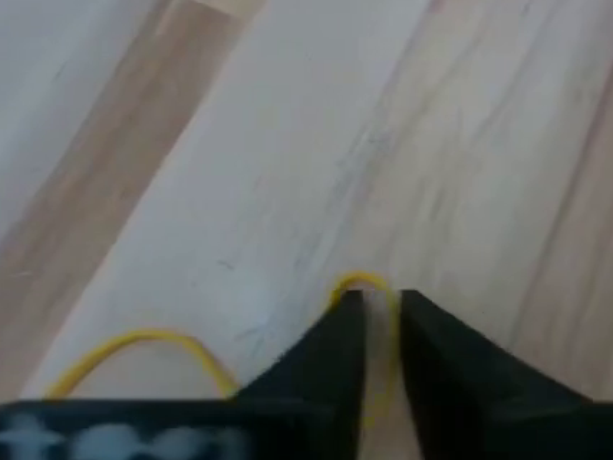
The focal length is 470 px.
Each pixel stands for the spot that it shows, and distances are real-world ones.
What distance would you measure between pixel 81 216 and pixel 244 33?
0.209 feet

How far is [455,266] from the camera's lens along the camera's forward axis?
0.105 metres

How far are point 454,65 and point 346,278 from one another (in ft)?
0.200

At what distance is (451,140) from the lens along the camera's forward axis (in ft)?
0.368

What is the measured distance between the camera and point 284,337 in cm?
10.7

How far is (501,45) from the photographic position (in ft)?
0.381

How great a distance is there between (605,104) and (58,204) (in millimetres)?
139

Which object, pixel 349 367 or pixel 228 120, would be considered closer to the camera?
pixel 349 367

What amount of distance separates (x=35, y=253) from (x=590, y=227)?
0.441ft

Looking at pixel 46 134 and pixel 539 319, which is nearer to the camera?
pixel 539 319

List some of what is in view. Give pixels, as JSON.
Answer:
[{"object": "yellow rubber band", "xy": [139, 350]}]

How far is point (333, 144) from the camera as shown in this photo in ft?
0.381

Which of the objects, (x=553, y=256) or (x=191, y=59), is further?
(x=191, y=59)

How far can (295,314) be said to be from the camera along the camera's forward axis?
108 millimetres

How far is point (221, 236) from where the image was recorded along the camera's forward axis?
114mm

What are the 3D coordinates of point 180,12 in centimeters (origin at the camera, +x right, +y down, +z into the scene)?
(-3.5, -6.0, 13.1)

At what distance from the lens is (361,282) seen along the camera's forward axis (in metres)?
0.107

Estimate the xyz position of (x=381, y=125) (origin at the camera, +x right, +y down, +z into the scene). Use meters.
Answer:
(0.019, -0.026, 0.116)
